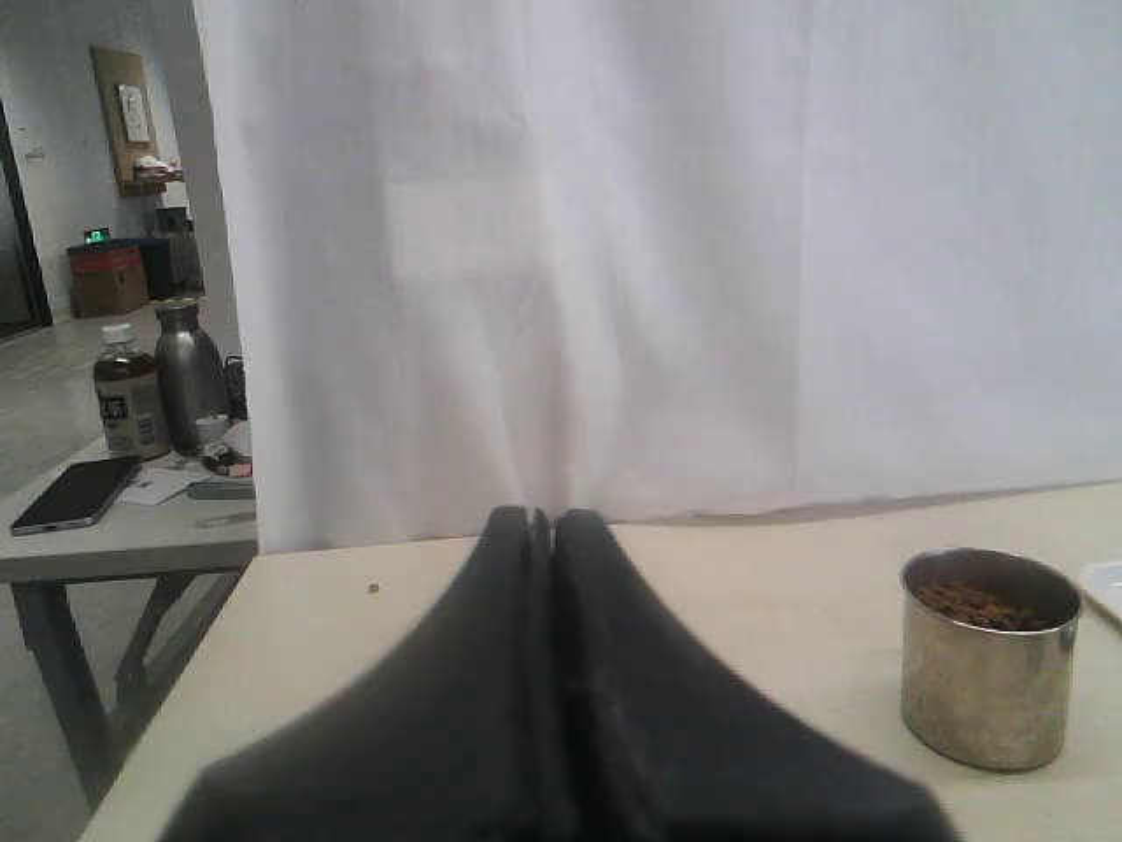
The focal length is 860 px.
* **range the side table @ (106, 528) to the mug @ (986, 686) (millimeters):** 746
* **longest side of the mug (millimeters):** 112
